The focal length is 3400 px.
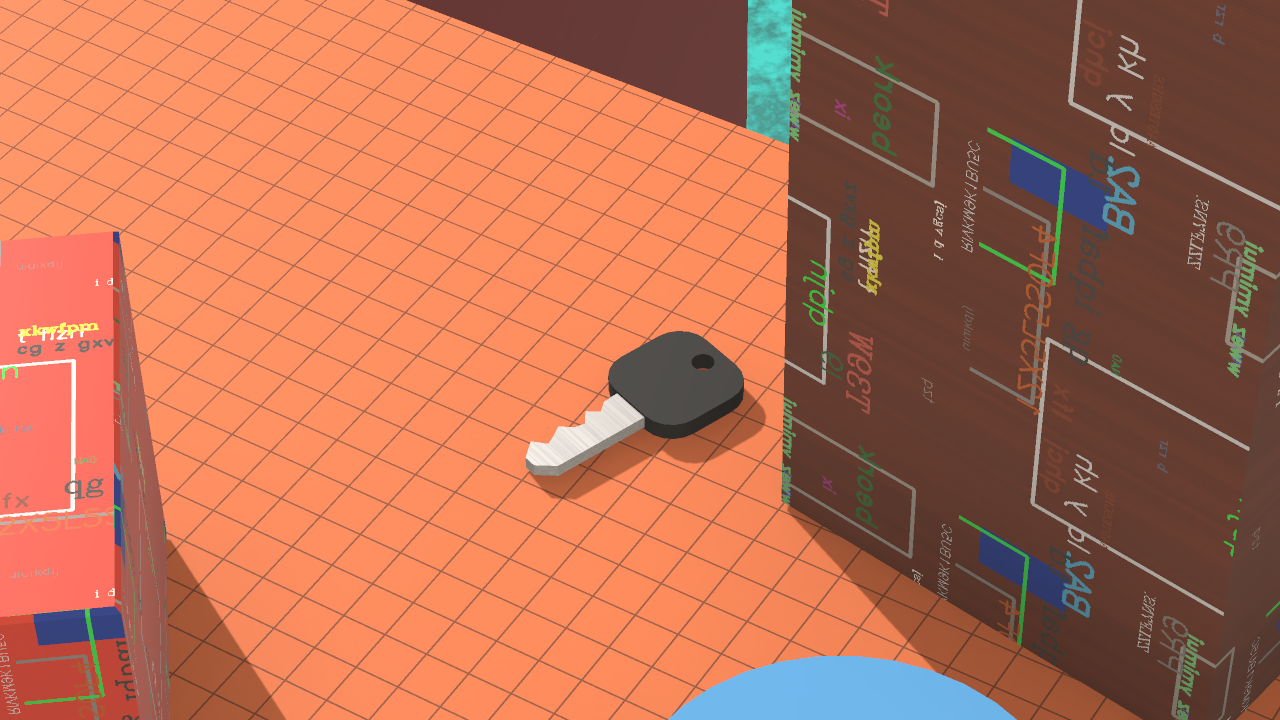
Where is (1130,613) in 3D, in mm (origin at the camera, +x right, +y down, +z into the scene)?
(74, 38, 514)

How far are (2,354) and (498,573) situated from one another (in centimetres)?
9.8

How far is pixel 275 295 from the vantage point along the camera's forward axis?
60.1cm

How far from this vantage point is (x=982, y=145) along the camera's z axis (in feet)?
1.57

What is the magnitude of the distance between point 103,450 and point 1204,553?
15.9 centimetres

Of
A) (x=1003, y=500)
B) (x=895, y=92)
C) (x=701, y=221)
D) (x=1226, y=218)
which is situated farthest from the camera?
(x=701, y=221)

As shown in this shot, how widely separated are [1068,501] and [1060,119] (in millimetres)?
70

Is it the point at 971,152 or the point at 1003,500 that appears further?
the point at 1003,500

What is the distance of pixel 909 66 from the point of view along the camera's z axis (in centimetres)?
48.0

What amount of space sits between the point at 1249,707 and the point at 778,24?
5.257 ft

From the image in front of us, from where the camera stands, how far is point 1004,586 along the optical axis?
1.745ft

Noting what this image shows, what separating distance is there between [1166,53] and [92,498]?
0.16 m

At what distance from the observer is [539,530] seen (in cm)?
55.8

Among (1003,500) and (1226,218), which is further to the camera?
(1003,500)

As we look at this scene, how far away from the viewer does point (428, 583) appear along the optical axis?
1.804 ft

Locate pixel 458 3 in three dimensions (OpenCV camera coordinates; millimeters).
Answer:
(-77, -152, 1447)

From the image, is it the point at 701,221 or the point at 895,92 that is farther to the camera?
the point at 701,221

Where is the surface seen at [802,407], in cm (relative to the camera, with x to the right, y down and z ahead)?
(2.6, 0.8, 54.3)

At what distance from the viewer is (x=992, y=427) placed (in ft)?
1.68

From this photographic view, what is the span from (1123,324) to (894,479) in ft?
0.22

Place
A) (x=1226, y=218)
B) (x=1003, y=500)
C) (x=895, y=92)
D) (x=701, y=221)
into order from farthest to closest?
(x=701, y=221)
(x=1003, y=500)
(x=895, y=92)
(x=1226, y=218)

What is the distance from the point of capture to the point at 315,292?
1.972 ft

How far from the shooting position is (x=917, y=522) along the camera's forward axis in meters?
0.54
